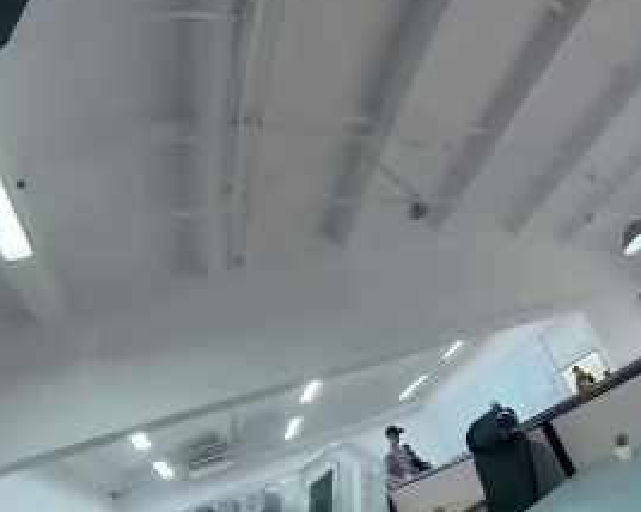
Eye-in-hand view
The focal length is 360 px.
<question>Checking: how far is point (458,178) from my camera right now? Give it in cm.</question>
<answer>Around 405 cm.</answer>
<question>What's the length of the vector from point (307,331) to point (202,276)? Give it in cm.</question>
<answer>Roughly 108 cm.</answer>
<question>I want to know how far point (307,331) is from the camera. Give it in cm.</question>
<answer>312 cm.</answer>
